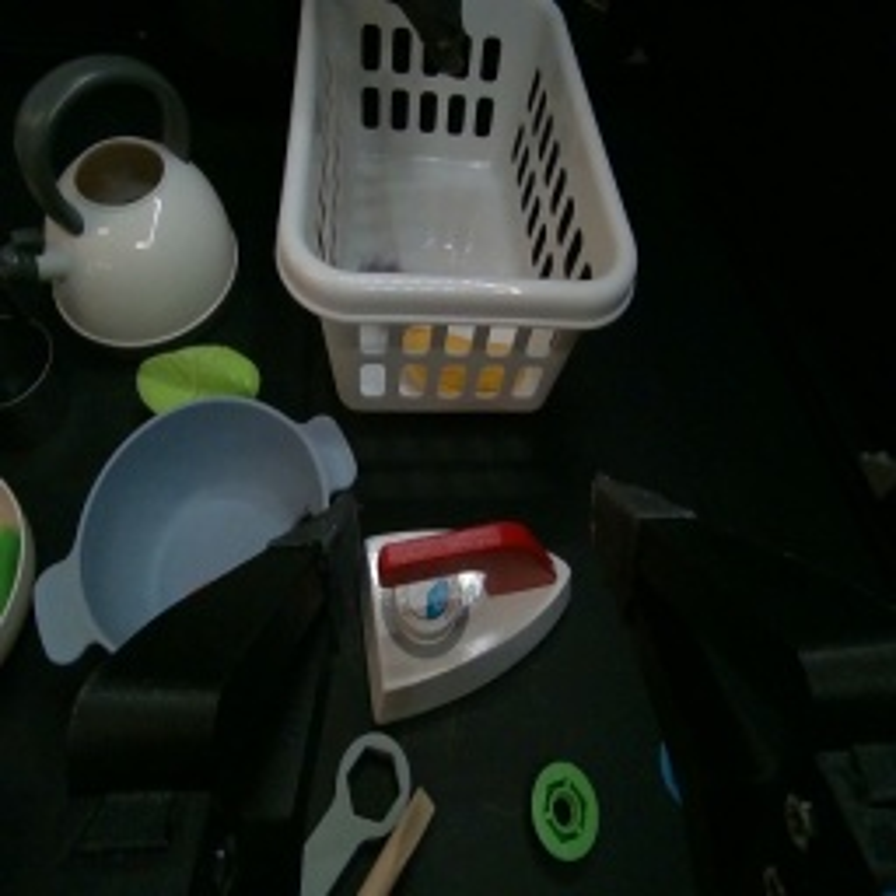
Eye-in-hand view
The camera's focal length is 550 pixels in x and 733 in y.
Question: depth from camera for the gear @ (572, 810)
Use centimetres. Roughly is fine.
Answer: Approx. 27 centimetres.

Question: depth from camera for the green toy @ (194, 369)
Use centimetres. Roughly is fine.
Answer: Approx. 34 centimetres.

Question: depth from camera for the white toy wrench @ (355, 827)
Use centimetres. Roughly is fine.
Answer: Approx. 25 centimetres.

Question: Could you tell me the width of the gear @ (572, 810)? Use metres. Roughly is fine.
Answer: Approx. 0.03 metres.

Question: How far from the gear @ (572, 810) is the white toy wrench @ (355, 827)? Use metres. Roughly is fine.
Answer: Approx. 0.10 metres.

